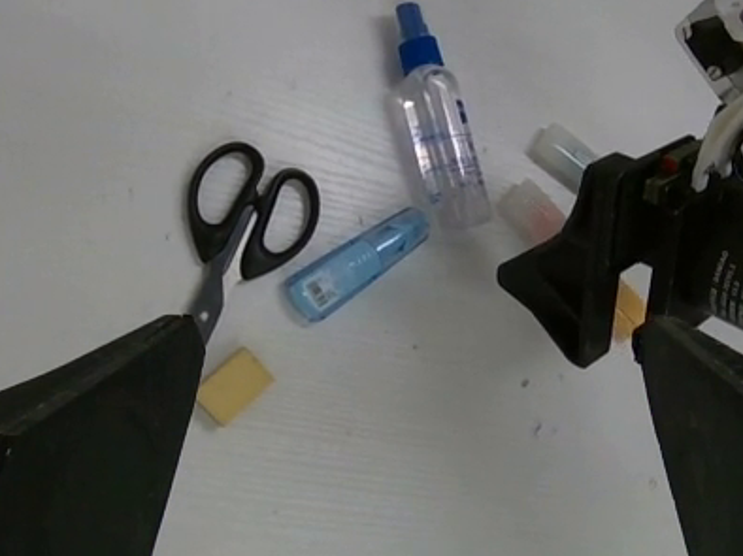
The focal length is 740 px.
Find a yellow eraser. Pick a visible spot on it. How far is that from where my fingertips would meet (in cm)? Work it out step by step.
Where the fingertips would meet: at (419, 330), depth ≈ 14.9 cm
Yellow eraser: at (236, 385), depth ≈ 34.3 cm
Forward = object depth − fingertip depth = 34.3 − 14.9 = 19.4 cm
Right of the fingertips ≈ -9.3 cm
Down from the fingertips ≈ 4.7 cm
Straight-line distance = √(forward² + right² + down²) = √(19.4² + (-9.3)² + 4.7²) = 22.0 cm
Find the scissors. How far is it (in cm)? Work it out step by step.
Pixel: (219, 240)
Edges: (189, 189), (271, 273)
Size in pixels = √((271 − 189)² + (273 − 189)²) = 117 px
Real size ≈ 5.6 cm
Depth = focal length × real size ÷ size in pixels = 740 × 5.6 ÷ 117 = 35.4 cm
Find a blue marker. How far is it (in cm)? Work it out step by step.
Pixel: (336, 278)
Edges: (293, 306), (424, 219)
Size in pixels = √((424 − 293)² + (306 − 219)²) = 157 px
Real size ≈ 8.4 cm
Depth = focal length × real size ÷ size in pixels = 740 × 8.4 ÷ 157 = 39.6 cm
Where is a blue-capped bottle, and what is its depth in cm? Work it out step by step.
Pixel: (436, 149)
Edges: (400, 3), (457, 228)
Size in pixels = √((457 − 400)² + (228 − 3)²) = 232 px
Real size ≈ 12.7 cm
Depth = focal length × real size ÷ size in pixels = 740 × 12.7 ÷ 232 = 40.5 cm
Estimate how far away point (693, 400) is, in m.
0.121
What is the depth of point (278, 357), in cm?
36.2
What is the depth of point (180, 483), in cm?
33.5
